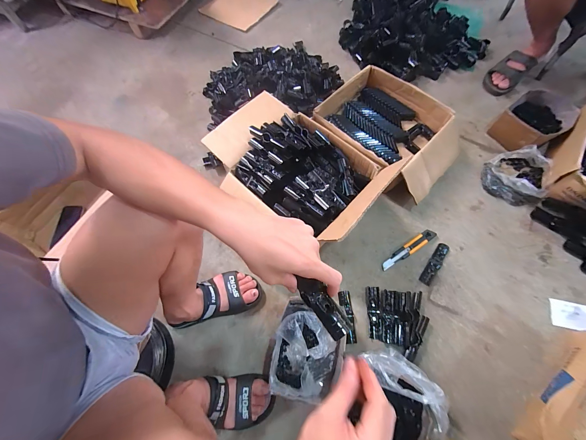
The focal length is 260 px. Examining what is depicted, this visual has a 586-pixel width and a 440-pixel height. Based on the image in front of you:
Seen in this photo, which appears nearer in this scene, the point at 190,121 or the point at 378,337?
the point at 378,337

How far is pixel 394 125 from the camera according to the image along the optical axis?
853 millimetres

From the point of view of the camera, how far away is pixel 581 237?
732mm

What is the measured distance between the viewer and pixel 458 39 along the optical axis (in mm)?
1041

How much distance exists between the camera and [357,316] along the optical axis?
69.8 centimetres

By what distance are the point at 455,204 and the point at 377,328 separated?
17.53 inches

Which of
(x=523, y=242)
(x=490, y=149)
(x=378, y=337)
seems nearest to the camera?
(x=378, y=337)

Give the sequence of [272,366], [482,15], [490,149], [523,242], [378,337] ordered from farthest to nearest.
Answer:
[482,15], [490,149], [523,242], [378,337], [272,366]

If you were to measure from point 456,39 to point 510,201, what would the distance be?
70.0 cm

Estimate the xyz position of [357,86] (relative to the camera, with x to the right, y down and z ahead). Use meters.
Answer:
(0.216, -0.446, 0.885)

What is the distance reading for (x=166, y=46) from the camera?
1.149 metres

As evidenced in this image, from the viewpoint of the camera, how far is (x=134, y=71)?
43.83 inches

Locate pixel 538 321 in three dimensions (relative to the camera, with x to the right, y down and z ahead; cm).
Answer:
(62.6, 25.9, 67.3)

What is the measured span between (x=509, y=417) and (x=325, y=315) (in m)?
0.593

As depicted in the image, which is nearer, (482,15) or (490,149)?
(490,149)

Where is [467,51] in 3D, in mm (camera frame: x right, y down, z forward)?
(680, -659, 1033)

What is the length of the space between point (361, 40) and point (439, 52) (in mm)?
307

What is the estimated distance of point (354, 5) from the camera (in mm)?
1155

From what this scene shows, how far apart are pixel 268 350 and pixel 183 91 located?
0.966 m

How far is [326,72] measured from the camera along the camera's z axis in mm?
967

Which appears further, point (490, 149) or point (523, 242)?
point (490, 149)

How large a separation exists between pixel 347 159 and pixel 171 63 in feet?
2.952

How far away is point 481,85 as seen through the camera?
0.987 meters
